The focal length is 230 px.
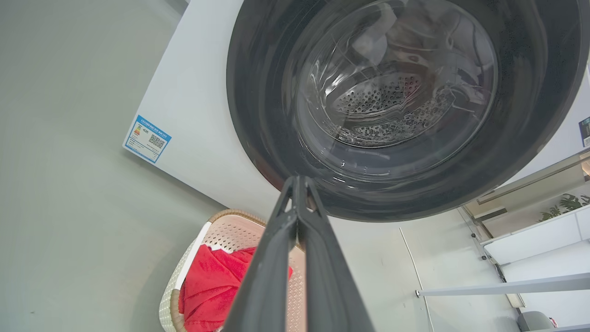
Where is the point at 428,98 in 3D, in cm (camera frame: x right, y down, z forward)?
(22.6, -13.1, 37.8)

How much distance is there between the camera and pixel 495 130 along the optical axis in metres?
0.349

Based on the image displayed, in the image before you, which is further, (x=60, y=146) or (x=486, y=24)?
(x=60, y=146)

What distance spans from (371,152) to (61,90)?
66.6 cm

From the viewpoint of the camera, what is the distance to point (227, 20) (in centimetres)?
29.8

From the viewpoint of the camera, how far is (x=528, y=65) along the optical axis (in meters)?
0.278

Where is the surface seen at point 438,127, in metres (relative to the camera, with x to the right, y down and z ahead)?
(0.257, -0.086, 0.401)

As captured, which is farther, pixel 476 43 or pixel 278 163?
pixel 278 163

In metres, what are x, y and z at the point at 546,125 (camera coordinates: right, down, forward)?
(0.369, -0.075, 0.313)

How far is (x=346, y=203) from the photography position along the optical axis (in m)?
0.481

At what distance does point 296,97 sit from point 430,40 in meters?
0.212

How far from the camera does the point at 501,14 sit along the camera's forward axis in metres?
0.252

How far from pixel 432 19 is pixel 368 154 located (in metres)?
0.241

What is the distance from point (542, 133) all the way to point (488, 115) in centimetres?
7.8

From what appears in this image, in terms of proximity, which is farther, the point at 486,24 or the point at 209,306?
the point at 209,306

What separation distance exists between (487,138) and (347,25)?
28.9 centimetres

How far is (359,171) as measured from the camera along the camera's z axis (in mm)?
467

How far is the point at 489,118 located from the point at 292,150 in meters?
0.325

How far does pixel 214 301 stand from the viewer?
390 millimetres

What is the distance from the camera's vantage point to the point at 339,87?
0.390m

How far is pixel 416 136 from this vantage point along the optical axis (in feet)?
1.397
